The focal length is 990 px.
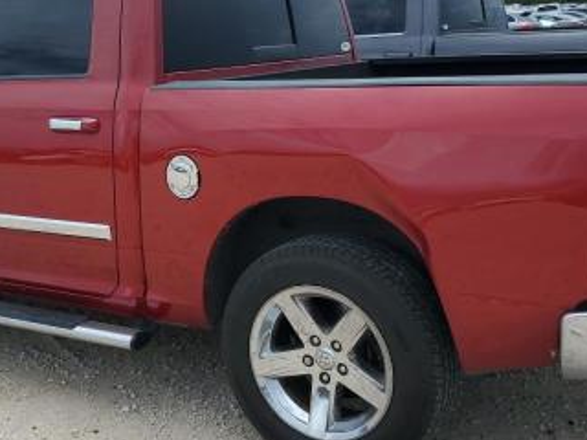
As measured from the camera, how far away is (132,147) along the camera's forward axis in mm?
3652

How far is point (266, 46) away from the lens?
4375 millimetres

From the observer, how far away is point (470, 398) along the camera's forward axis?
414cm

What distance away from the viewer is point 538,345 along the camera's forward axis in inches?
121

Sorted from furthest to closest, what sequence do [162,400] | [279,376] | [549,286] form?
[162,400] > [279,376] > [549,286]

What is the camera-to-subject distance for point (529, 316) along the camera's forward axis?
303 cm

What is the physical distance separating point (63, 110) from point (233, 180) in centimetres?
84

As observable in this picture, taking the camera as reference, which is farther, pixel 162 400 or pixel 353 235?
pixel 162 400

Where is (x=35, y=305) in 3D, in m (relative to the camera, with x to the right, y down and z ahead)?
(-1.15, 0.38, 4.36)

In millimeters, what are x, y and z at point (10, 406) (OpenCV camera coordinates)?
(-1192, 784, 4099)

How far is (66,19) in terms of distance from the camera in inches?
157

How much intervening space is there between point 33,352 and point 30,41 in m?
1.52

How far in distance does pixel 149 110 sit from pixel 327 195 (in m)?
0.80

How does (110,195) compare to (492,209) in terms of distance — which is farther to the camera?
(110,195)

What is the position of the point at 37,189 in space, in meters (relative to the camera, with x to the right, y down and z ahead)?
(-1.03, -0.12, 3.94)

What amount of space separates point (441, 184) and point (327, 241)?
50 centimetres

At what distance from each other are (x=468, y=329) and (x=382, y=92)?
786mm

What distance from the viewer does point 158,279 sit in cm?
378

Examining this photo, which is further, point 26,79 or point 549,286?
point 26,79

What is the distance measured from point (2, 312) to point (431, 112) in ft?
6.96

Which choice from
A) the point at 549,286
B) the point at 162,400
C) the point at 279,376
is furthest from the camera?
the point at 162,400

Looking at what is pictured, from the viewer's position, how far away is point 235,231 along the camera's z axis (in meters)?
3.64

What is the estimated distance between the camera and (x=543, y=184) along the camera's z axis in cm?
289
